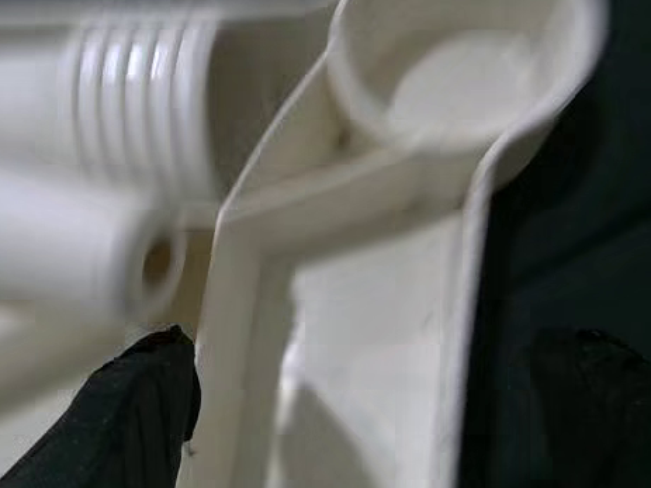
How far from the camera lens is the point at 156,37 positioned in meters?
0.130

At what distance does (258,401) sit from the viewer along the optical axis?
0.139m

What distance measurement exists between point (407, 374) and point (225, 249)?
0.172ft

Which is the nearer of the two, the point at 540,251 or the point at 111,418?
the point at 111,418

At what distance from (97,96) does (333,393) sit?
90mm

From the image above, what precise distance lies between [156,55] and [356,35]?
0.157ft

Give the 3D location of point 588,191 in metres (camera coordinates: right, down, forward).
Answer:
(0.060, -0.012, 0.130)

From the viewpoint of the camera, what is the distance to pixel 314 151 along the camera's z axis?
145 millimetres

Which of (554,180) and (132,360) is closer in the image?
(132,360)

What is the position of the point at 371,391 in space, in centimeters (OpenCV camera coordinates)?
(1.1, 3.5, 13.3)

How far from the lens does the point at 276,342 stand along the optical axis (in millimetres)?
142

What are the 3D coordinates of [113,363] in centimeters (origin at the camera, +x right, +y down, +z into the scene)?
(-3.3, 1.8, 8.4)

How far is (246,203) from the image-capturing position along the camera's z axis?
5.32 inches

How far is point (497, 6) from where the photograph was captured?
5.49 inches

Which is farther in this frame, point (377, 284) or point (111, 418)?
point (377, 284)

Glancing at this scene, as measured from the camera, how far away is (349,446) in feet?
0.427

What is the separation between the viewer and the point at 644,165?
0.129 metres

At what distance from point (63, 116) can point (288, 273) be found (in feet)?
0.218

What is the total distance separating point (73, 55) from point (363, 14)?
7.1cm

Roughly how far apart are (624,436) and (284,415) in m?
0.082

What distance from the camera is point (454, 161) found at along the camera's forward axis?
0.130 m
